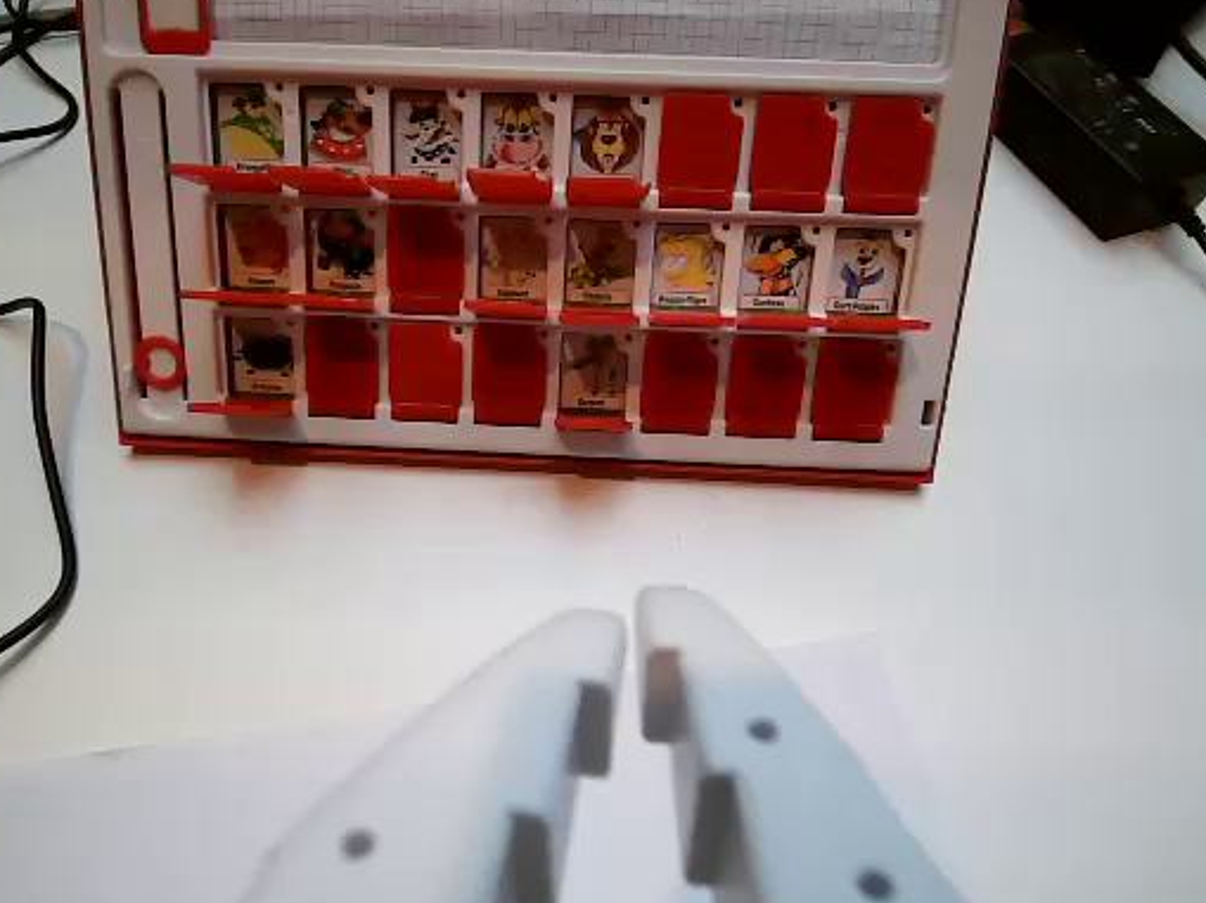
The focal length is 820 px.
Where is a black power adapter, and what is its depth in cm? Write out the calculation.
Location: (1112, 131)
Edge pixels: (1050, 186), (1138, 83)
Apparent span = √((1138 − 1050)² + (186 − 83)²) = 135 px
Real span ≈ 6.0 cm
Distance from the camera = focal length × real span ÷ apparent span = 820 × 6.0 ÷ 135 = 36.4 cm
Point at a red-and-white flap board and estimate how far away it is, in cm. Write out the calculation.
Location: (531, 449)
Edge pixels: (103, 235), (972, 235)
Apparent span = 972 − 103 = 869 px
Real span ≈ 30.3 cm
Distance from the camera = focal length × real span ÷ apparent span = 820 × 30.3 ÷ 869 = 28.6 cm
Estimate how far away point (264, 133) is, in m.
0.283
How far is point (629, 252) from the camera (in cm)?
28.9
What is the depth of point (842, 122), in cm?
27.1
